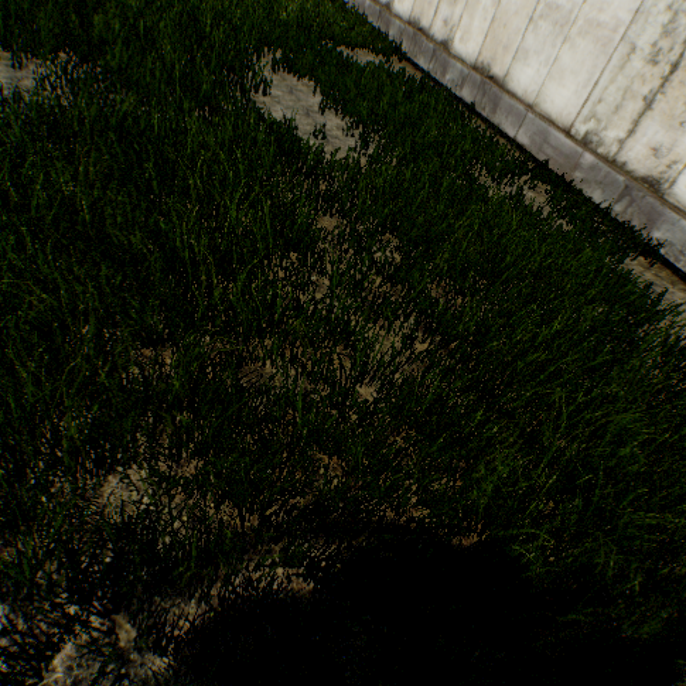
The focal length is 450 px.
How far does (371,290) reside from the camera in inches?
171

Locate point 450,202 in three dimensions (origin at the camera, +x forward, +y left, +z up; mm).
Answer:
(6119, -1487, 1915)

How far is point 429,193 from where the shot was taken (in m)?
6.50

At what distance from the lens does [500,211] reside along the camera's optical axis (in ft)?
21.4

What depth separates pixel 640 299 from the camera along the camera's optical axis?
5591mm

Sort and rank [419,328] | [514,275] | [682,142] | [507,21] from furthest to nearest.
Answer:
[507,21] > [682,142] > [514,275] > [419,328]

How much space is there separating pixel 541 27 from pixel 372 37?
19.2ft

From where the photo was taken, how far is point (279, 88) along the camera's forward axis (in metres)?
8.62

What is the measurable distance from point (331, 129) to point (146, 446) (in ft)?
22.1

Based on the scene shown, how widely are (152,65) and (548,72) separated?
7.56 meters

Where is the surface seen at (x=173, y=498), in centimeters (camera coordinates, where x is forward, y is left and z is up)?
(268, 97, -90)

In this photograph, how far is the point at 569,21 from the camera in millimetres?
8612

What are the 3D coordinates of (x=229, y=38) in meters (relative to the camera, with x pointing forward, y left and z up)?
(8.82, 2.13, 5.80)

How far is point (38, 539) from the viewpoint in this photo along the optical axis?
2.44 metres

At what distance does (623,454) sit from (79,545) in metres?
3.55

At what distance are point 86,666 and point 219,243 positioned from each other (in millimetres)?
2955

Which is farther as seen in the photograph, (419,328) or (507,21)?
(507,21)

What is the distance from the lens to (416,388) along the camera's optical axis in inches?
132

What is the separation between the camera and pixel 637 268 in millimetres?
7113

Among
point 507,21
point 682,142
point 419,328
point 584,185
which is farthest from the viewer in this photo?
point 507,21

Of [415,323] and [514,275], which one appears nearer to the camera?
[415,323]

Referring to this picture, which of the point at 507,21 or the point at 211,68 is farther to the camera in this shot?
the point at 507,21

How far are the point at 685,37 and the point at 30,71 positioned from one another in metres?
9.63
